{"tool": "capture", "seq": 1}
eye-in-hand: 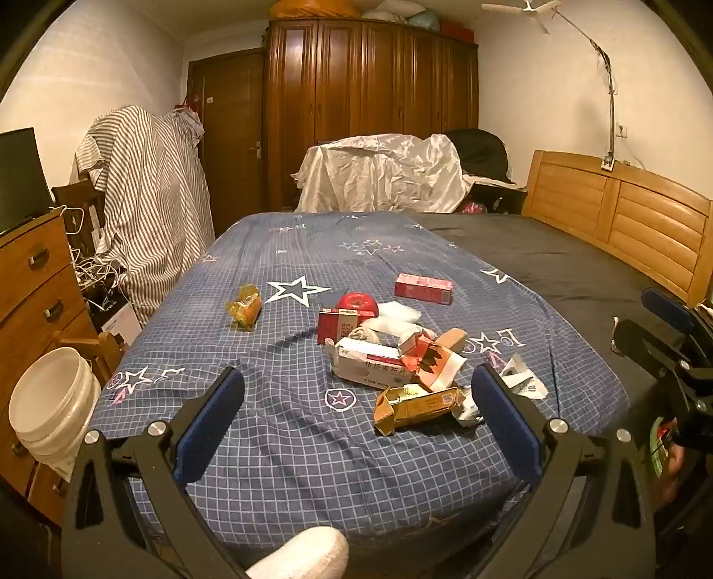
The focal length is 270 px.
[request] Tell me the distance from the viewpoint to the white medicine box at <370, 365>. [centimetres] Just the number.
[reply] 33.7
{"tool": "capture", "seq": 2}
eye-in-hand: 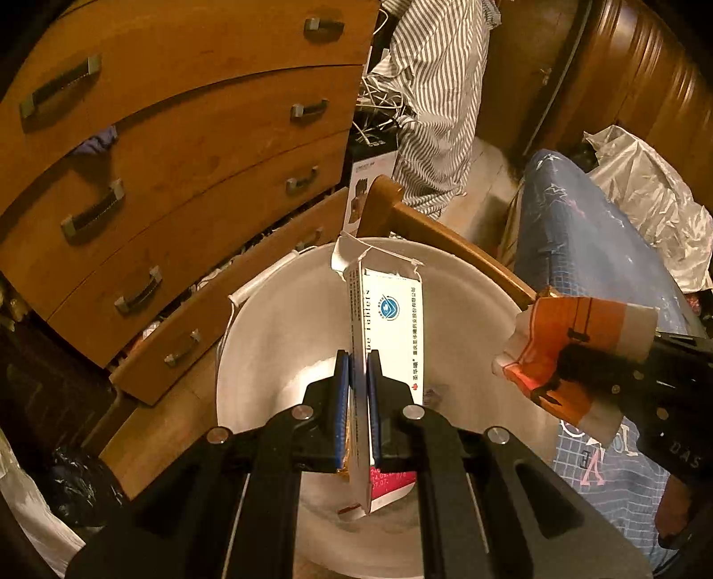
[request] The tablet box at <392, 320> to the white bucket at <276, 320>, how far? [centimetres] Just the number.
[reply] 9.3
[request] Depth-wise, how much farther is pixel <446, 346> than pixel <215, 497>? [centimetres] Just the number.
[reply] 20.4
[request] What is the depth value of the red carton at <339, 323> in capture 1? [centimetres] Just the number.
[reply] 41.1
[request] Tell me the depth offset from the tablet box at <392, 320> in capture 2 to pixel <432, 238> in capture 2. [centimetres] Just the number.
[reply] 12.9
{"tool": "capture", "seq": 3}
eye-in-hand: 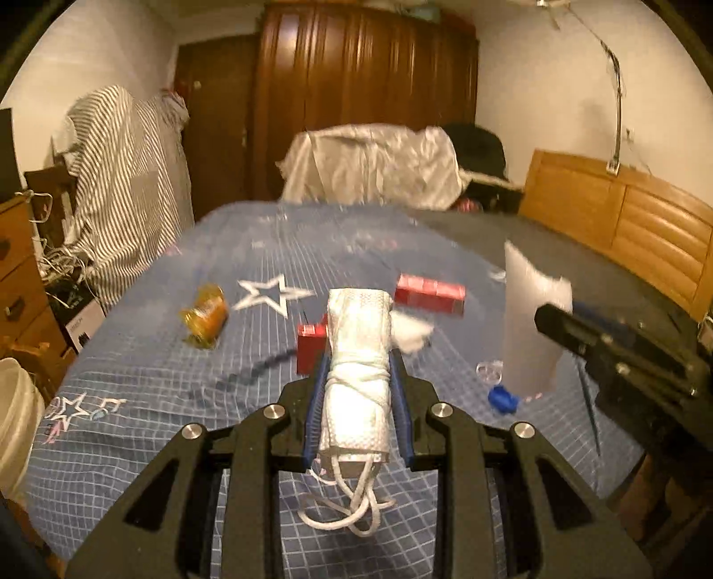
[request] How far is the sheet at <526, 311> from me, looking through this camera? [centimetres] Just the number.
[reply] 16.1
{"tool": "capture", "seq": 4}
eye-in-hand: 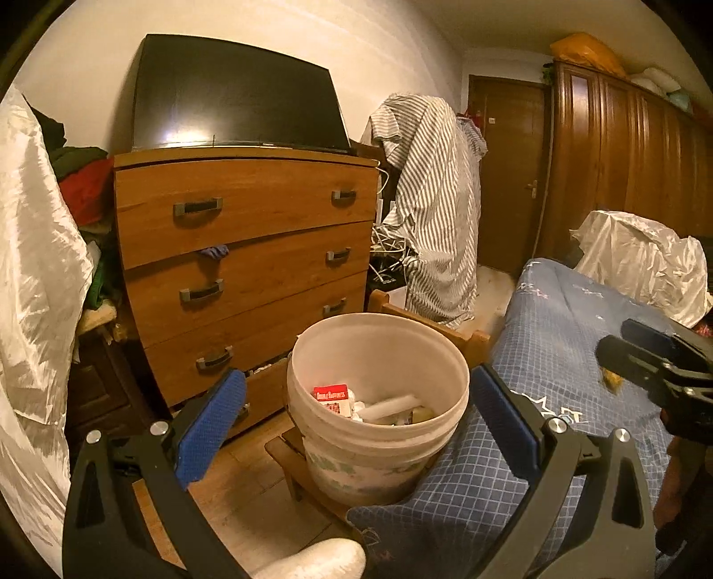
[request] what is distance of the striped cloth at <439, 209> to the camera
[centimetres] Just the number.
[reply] 125.6
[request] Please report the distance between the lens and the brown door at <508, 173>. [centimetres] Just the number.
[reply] 206.2
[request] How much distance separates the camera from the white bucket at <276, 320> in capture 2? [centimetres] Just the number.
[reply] 18.5
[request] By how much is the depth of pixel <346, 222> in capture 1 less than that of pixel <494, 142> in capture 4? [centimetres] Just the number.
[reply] 89.7
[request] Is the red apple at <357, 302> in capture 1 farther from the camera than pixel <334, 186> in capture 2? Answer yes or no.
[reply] no
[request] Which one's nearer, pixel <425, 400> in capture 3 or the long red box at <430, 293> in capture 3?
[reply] pixel <425, 400> in capture 3
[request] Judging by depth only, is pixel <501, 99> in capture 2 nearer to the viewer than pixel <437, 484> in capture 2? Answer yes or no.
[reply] no
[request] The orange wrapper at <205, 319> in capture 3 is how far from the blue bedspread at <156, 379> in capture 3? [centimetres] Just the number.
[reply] 11.0
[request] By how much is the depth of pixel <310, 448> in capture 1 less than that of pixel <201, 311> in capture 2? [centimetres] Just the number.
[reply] 23.1
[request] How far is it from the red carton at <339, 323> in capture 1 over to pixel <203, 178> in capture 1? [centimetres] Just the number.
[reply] 216.0
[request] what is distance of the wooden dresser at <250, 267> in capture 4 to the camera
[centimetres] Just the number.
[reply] 56.7
